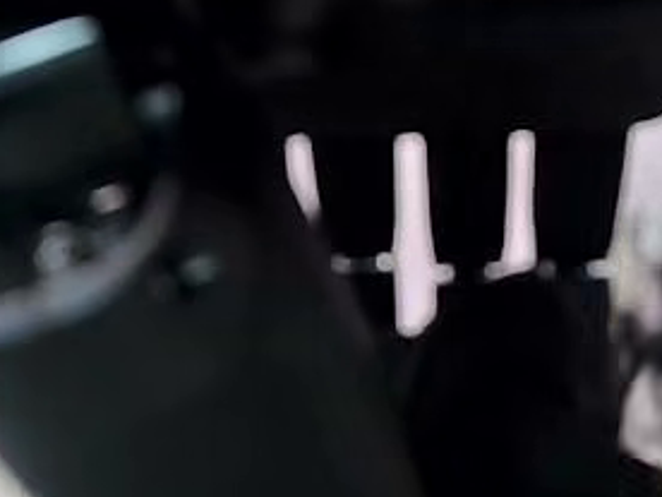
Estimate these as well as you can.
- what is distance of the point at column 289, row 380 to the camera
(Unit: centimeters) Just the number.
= 6.7
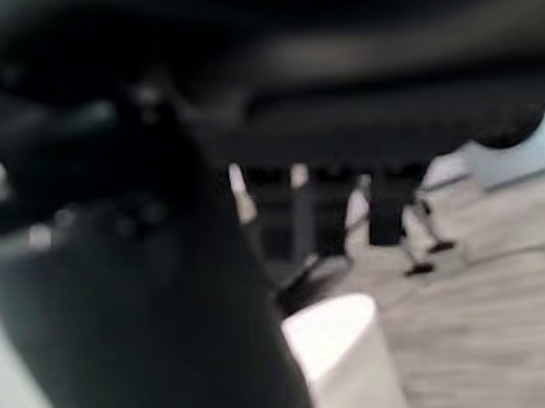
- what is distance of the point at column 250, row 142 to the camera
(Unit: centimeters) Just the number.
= 8.0
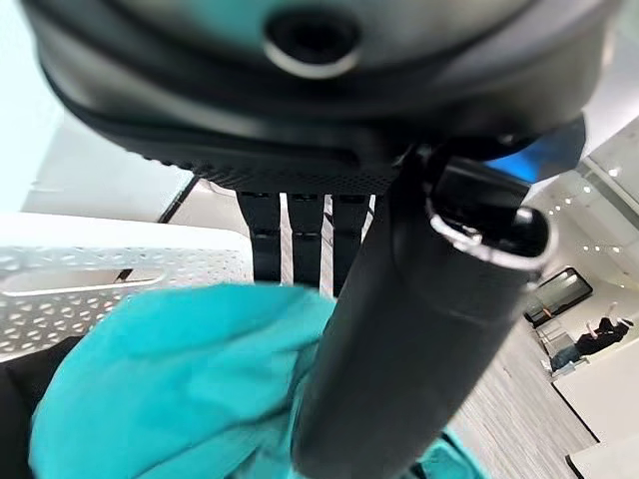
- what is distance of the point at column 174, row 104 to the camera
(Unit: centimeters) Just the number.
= 5.5
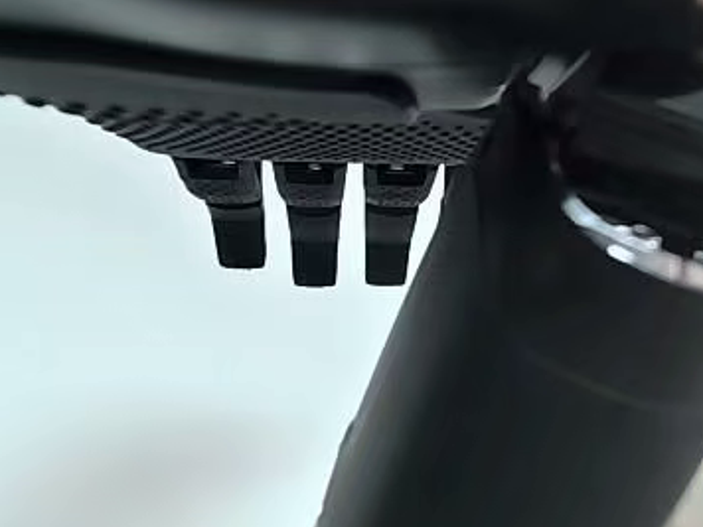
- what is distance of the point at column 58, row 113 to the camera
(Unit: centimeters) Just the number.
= 55.0
